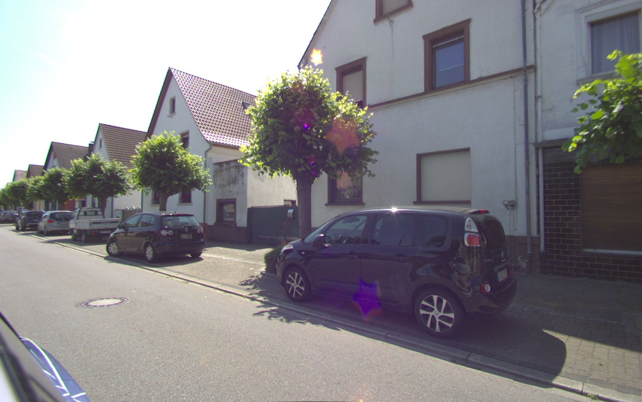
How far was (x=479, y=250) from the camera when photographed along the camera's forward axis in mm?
3986

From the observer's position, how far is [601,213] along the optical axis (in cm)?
745

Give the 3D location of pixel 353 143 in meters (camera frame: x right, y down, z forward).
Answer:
(0.90, -1.30, 8.00)

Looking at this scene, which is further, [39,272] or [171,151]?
[171,151]

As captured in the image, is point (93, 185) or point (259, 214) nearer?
point (259, 214)

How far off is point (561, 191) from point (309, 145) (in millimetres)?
6067

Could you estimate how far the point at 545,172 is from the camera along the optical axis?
314 inches

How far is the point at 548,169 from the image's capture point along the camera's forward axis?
798 cm

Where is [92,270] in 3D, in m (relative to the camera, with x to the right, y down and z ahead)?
(-6.02, 1.84, 8.97)

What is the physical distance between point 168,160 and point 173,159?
0.54 meters

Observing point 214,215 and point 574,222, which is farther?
point 214,215

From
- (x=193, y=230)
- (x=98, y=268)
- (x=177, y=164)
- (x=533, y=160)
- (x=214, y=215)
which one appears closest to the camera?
(x=533, y=160)

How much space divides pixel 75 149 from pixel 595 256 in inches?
2178

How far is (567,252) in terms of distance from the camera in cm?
770

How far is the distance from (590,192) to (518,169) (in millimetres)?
1497

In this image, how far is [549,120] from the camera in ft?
26.3

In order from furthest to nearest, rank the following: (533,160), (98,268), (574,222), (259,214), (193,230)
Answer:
(259,214), (193,230), (98,268), (533,160), (574,222)

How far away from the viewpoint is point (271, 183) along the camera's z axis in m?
17.0

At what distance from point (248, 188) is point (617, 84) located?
13.6m

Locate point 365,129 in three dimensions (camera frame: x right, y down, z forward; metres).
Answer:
(1.13, -1.56, 7.65)

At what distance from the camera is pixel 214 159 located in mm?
18274

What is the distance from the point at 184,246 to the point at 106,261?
2914 millimetres

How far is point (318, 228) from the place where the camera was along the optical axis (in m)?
5.74
